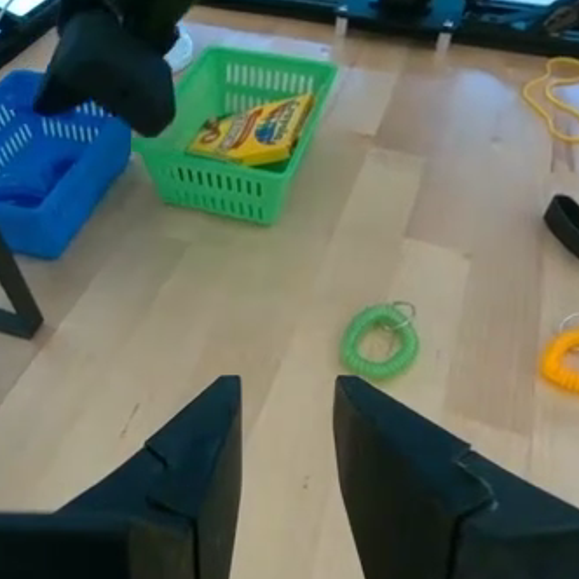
If the gripper moves 60 cm straight forward, do its fingertips undershoot the position level with the blue basket at pixel (47,161)?
=> No.
Is the gripper horizontally offset to the right of the blue basket at pixel (47,161)?
=> Yes.
